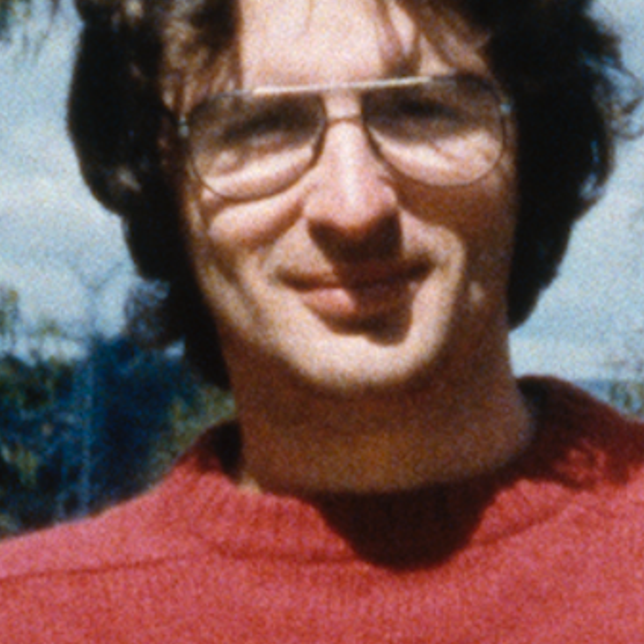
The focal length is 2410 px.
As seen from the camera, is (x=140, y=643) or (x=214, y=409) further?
(x=214, y=409)

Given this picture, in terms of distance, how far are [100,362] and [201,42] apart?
5968 millimetres

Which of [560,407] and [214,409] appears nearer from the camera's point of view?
[560,407]

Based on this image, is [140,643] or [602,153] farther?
[602,153]

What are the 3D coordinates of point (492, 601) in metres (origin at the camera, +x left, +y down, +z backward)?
(-0.12, 0.19, -1.64)

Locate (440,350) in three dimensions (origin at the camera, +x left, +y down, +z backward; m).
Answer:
(-0.08, 0.02, -1.63)

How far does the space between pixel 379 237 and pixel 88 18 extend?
41 cm

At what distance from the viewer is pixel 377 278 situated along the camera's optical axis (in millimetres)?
1618

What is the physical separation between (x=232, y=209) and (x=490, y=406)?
23 cm

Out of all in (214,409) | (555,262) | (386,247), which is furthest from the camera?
(214,409)

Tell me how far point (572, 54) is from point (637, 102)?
169 mm

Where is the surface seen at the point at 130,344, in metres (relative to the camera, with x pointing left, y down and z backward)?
(0.17, 0.02, -2.20)

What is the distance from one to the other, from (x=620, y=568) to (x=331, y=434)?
23 cm

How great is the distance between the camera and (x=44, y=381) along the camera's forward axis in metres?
7.07

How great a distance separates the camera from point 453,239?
1.64 metres

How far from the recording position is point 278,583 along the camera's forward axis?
1674 mm

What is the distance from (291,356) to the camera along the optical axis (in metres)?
1.65

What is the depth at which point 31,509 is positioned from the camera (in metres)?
7.75

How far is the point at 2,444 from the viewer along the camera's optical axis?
23.1 feet

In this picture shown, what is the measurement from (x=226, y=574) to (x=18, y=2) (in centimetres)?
518

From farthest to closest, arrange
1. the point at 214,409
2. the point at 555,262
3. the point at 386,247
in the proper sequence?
the point at 214,409
the point at 555,262
the point at 386,247

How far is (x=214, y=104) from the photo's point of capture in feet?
5.60

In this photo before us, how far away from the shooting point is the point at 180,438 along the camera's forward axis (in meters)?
9.94
